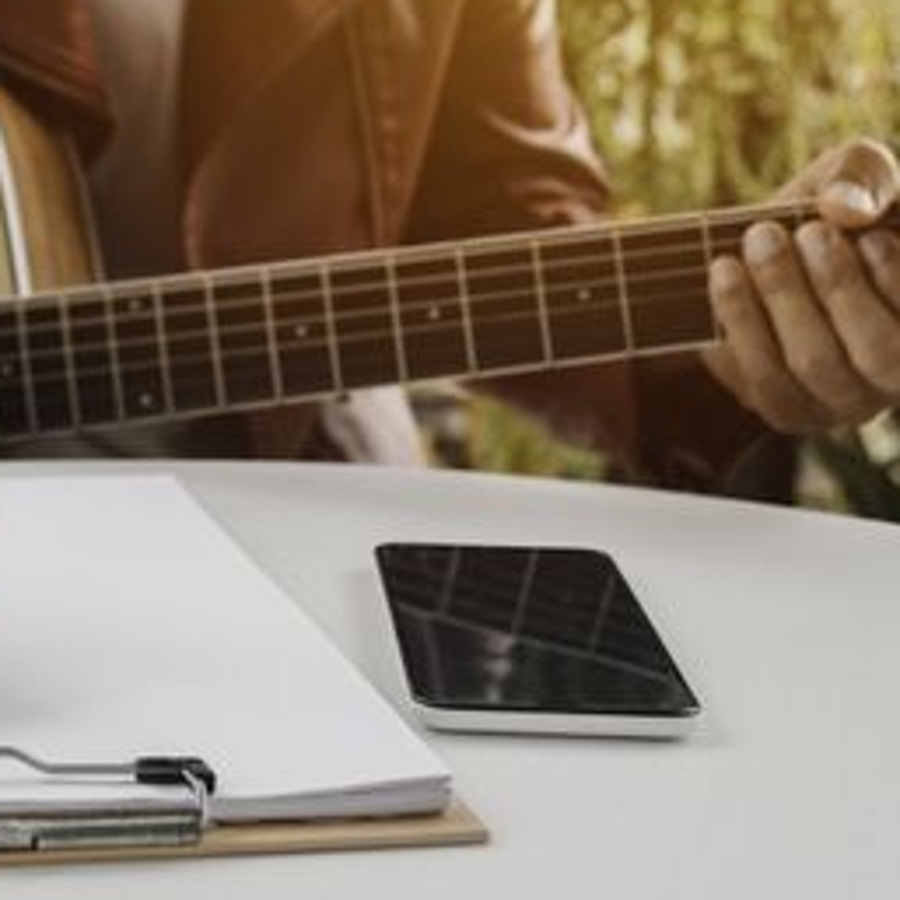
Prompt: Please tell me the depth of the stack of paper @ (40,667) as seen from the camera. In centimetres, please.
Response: 83.3 cm

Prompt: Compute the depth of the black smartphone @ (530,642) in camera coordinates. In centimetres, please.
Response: 86.6 cm

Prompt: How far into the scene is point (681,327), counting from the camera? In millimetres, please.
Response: 1135 mm

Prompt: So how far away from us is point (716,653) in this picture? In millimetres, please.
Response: 883 mm

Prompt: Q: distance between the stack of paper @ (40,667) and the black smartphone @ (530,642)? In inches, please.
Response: 5.0 in

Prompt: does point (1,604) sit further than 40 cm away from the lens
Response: Yes

